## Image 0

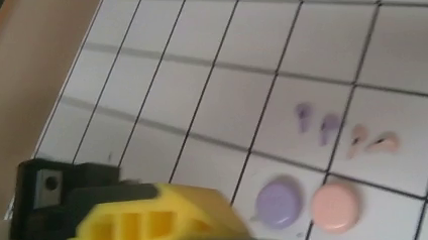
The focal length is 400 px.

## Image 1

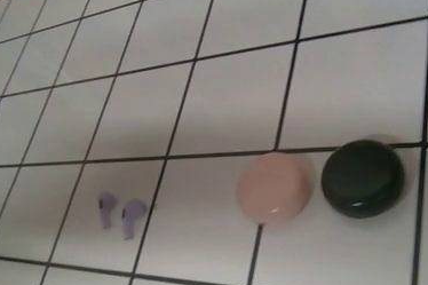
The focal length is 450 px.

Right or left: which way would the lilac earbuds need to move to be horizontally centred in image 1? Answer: right
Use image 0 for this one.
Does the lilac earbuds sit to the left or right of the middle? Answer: right
